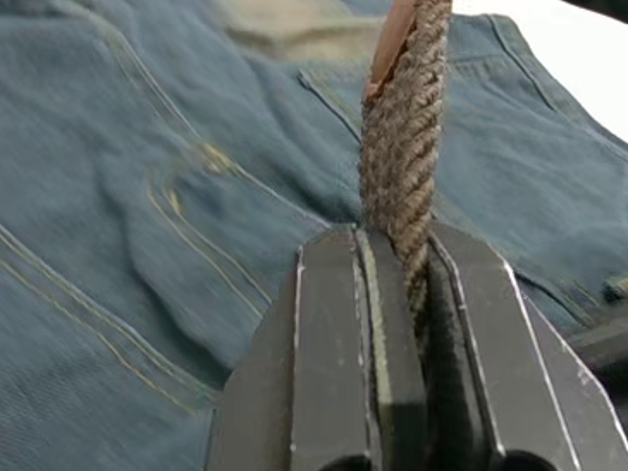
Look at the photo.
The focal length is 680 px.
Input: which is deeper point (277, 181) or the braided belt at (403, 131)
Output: point (277, 181)
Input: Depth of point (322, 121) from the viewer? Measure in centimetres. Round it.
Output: approx. 32 cm
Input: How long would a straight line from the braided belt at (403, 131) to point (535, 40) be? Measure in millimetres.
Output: approx. 487 mm
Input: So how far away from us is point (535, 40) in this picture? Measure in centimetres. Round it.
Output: approx. 52 cm
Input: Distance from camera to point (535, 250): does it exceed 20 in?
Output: no
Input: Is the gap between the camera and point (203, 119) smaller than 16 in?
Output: yes
